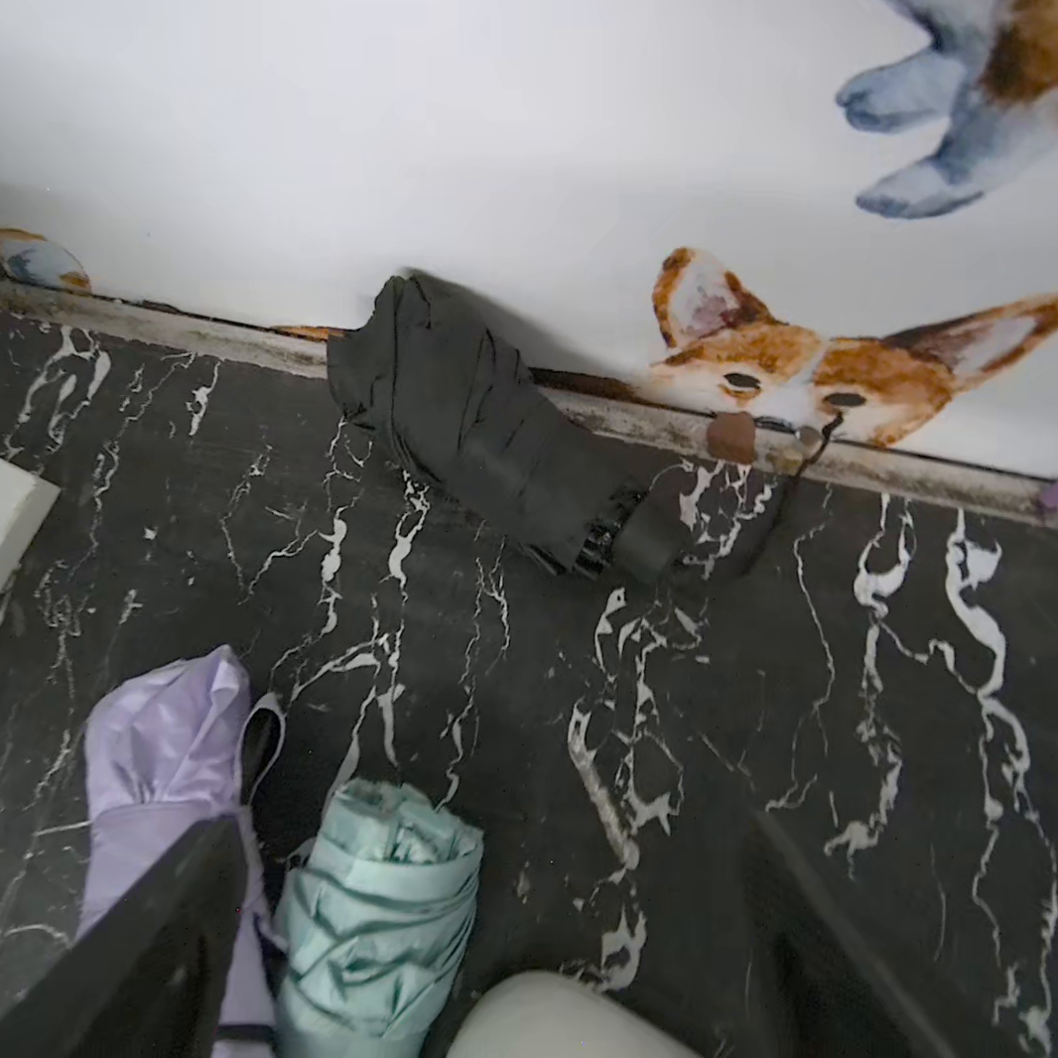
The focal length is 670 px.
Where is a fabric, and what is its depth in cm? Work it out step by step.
Pixel: (378, 902)
Edges: (281, 913), (467, 939)
Apparent span = sqrt((467 - 281)^2 + (939 - 913)^2) = 188 px
Physical span ≈ 6.9 cm
Distance from the camera = focal length * physical span / apparent span = 670 * 6.9 / 188 = 24.6 cm
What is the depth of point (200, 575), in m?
0.334
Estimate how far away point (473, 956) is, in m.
0.275
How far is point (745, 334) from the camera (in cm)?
29.9
